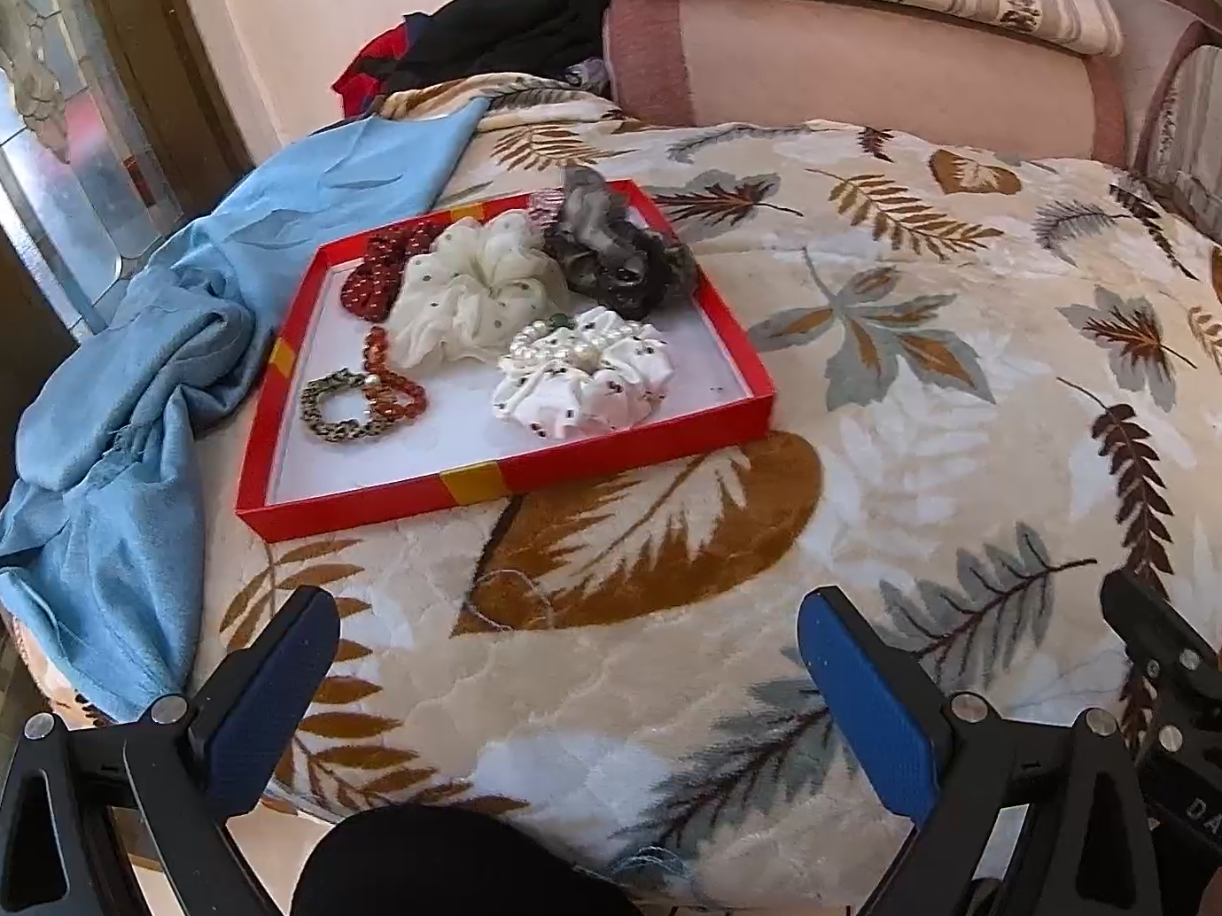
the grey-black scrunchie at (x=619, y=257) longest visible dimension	8.5 cm
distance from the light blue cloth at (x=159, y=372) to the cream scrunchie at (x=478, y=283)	22.0 cm
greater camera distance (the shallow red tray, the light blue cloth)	the light blue cloth
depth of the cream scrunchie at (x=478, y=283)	30.8 cm
